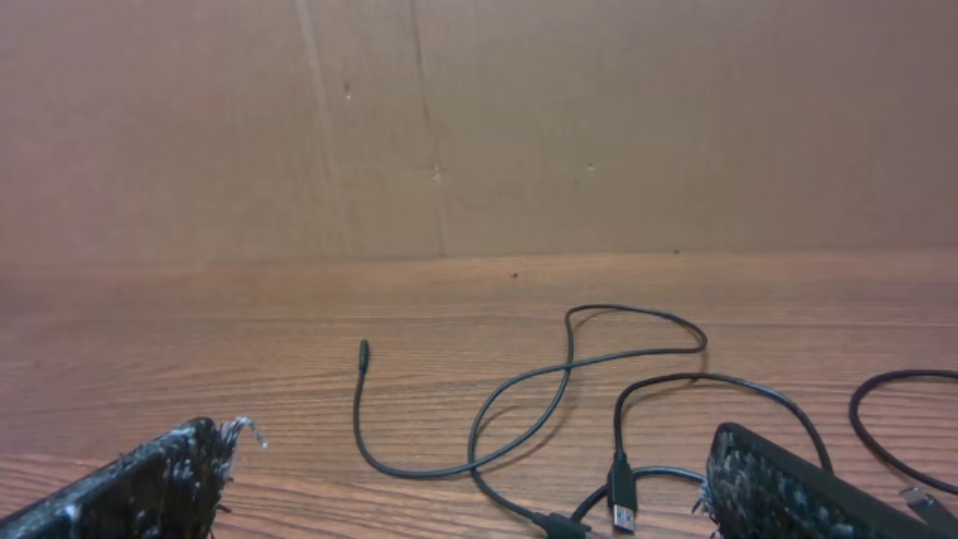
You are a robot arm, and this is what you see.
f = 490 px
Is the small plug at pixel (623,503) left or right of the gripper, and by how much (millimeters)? 86mm to the right
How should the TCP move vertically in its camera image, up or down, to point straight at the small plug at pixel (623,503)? down
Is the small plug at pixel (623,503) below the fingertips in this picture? yes
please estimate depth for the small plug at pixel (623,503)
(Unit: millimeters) 281mm
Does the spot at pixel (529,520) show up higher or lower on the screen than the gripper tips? lower
